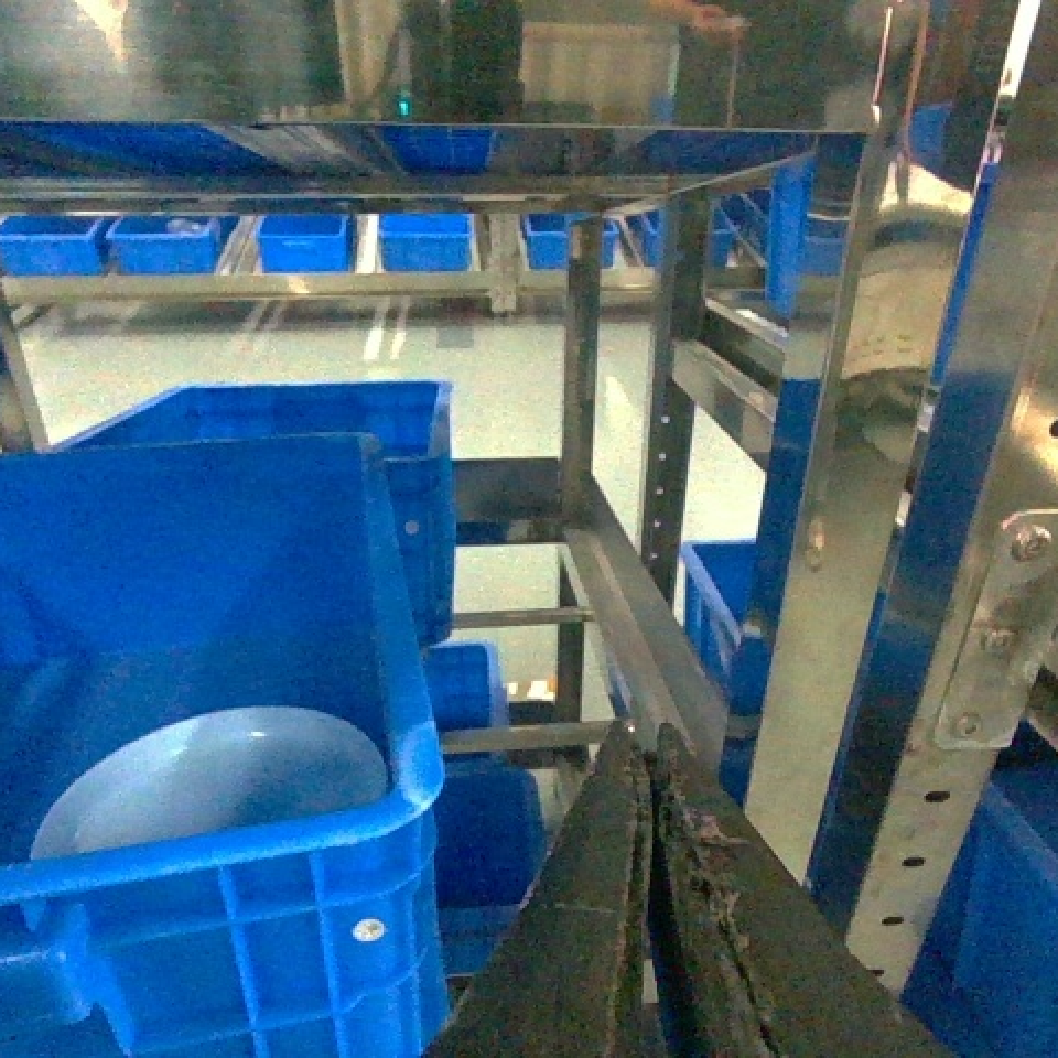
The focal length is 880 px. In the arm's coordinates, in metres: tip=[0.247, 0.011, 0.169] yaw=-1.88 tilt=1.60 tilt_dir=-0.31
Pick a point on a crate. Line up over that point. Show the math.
Crate: at (287, 946)
Spot straight below the gripper: below the image
Offset right in the image ≈ -0.097 m
Offset up in the image ≈ 0.103 m
Image right, in the arm's axes = (cos(yaw), sin(yaw)) = (cos(-1.88), sin(-1.88)) = (-0.304, -0.953)
Image up, in the arm's axes = (-sin(yaw), cos(yaw)) = (0.953, -0.304)
Move = offset right × image right + offset up × image up = -0.097 × (-0.304, -0.953) + 0.103 × (0.953, -0.304) = (0.128, 0.061) m
New position = tip + move = (0.247, 0.011) + (0.128, 0.061) = (0.375, 0.072) m
Distance to move = √(0.128² + 0.061²) = 0.142 m
Lined up before the move (within 0.02 m)? 0.142 ≥ 0.02, so no
